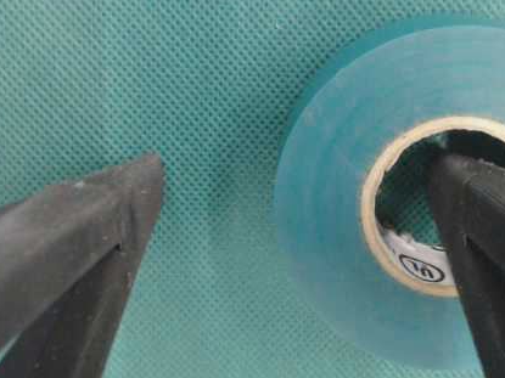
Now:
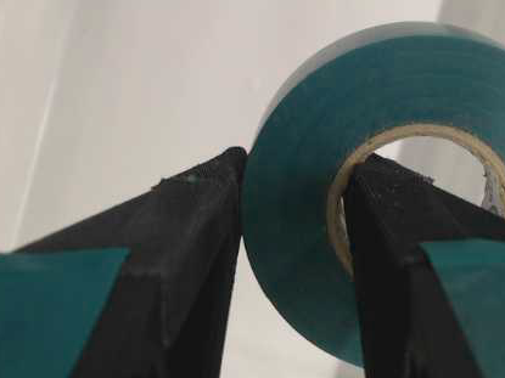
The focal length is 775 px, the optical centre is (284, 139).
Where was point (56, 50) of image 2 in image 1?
out of view
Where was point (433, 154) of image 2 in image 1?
out of view
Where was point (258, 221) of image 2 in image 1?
moved
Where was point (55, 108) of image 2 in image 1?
out of view
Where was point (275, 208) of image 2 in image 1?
moved
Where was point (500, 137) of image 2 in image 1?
moved
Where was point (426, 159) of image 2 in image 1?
out of view
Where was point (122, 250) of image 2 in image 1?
on the gripper
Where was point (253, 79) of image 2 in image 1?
out of view
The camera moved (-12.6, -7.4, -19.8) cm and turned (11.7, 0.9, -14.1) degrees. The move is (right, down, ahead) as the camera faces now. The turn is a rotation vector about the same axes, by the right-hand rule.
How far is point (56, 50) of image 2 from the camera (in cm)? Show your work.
Same point in image 1: out of view, so can't triangulate
Estimated depth ≈ 34.5 cm
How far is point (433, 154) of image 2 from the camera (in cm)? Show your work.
Same point in image 1: out of view, so can't triangulate
Estimated depth ≈ 34.6 cm
